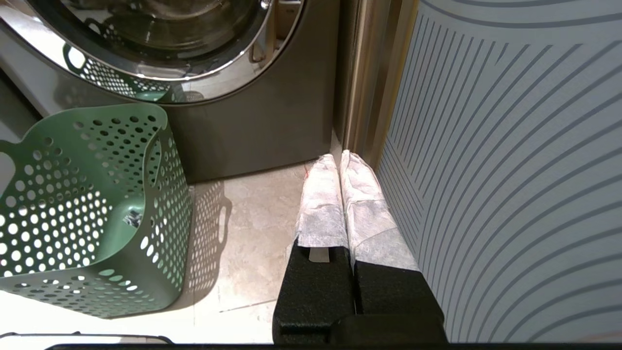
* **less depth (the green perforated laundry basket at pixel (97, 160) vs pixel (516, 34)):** pixel (516, 34)
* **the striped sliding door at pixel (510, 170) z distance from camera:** 8.7 inches
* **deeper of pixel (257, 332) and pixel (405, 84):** pixel (257, 332)
